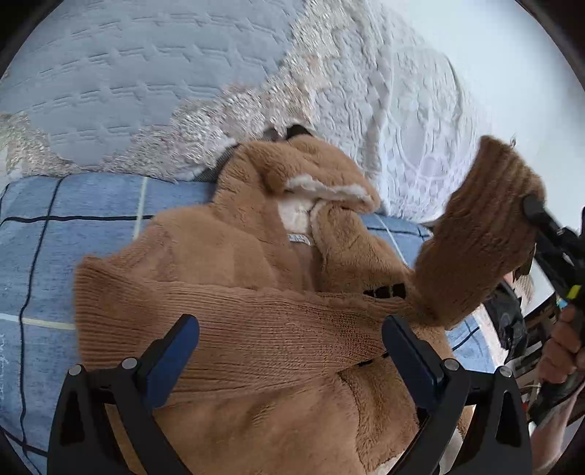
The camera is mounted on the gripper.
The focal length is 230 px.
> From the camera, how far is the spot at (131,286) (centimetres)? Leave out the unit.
15.8
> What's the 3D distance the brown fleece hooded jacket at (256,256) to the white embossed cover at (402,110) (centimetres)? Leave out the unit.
41.5
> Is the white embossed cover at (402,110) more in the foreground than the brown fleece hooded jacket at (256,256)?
No.
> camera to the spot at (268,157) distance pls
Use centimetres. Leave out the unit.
27.0
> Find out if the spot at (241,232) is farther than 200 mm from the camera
Yes.
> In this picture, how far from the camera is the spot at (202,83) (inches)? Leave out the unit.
8.6
